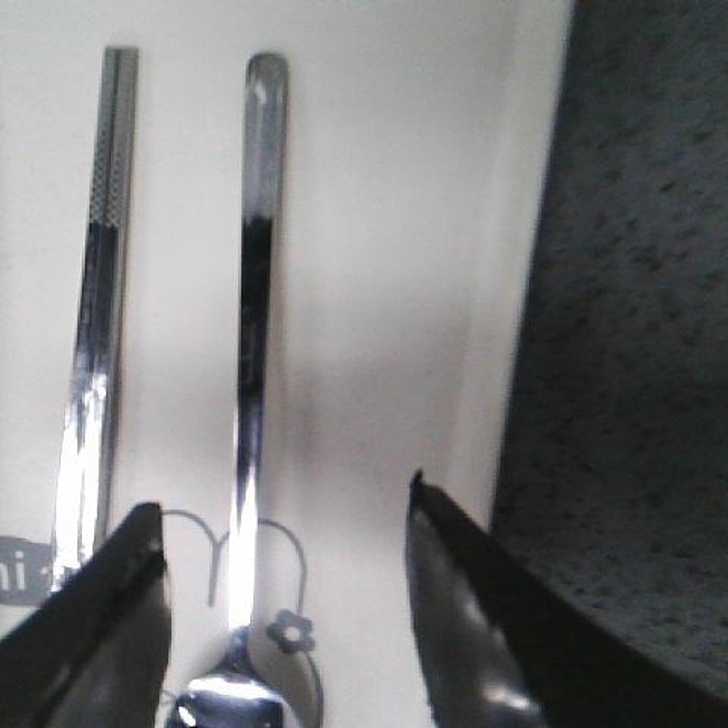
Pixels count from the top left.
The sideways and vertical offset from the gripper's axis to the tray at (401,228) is 3 centimetres to the right and 4 centimetres up.
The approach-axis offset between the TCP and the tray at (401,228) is 8 centimetres.
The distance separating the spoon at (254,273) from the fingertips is 8 centimetres.
